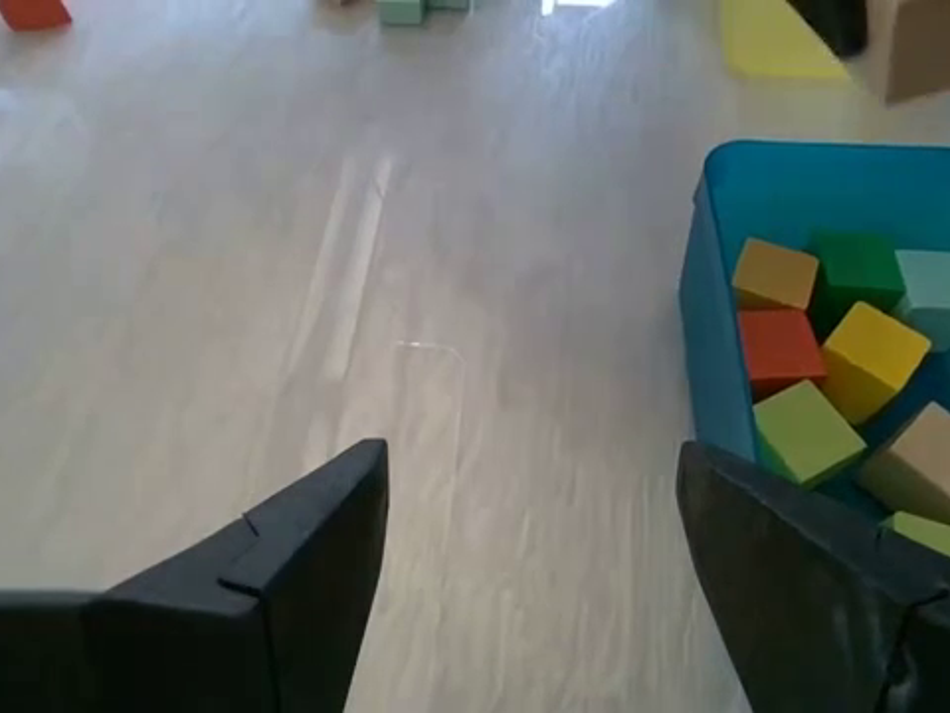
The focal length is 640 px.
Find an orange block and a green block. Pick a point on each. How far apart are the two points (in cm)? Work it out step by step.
Orange block: pixel (778, 339), depth: about 23.9 cm
Green block: pixel (810, 442), depth: about 21.6 cm
Gap in the image plane: about 3.6 cm
Depth gap = 23.9 - 21.6 = 2.3 cm
Total distance = sqrt(gap in the image plane^2 + depth gap^2) = sqrt(3.6^2 + 2.3^2) = 4.3 cm
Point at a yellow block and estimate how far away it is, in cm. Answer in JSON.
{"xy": [875, 349], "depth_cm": 23.4}
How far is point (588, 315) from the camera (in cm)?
29.1
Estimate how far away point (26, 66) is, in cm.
40.9
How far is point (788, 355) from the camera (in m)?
0.23
